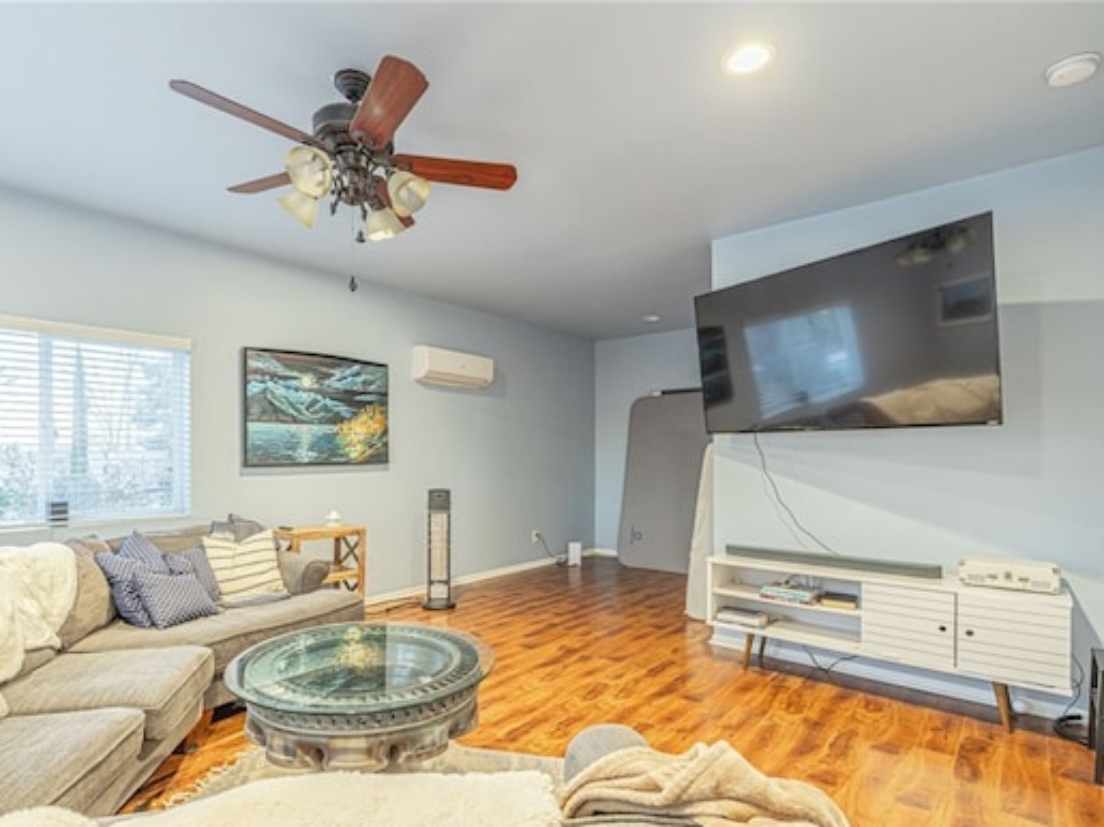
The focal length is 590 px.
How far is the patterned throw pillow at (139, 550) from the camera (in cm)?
285.3
